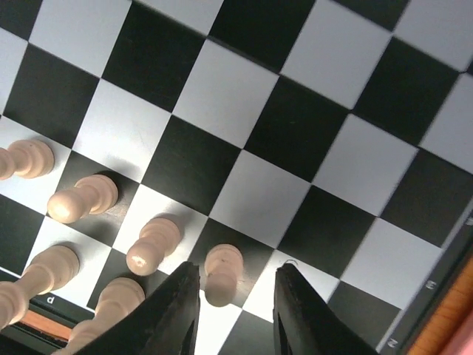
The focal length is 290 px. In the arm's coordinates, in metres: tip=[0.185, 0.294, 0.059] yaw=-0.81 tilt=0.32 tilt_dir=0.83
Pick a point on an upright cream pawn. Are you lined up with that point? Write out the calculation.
Upright cream pawn: at (223, 270)
Spot straight below the gripper: (241, 257)
Error right in the picture ~ -0.006 m
Error up in the picture ~ -0.001 m
Picture right, in the arm's axes = (cos(yaw), sin(yaw)) = (cos(-0.81), sin(-0.81)) = (0.689, -0.724)
Picture up, in the arm's axes = (-sin(yaw), cos(yaw)) = (0.724, 0.689)
Move = error right * picture right + error up * picture up = -0.006 * (0.689, -0.724) + (-0.001) * (0.724, 0.689) = (-0.005, 0.004) m
Goal = tip + move = (0.185, 0.294) + (-0.005, 0.004) = (0.180, 0.298) m
Length of the move = sqrt((-0.005)**2 + 0.004**2) = 0.006 m
Lined up (within 0.02 m)? 0.006 < 0.02, so yes
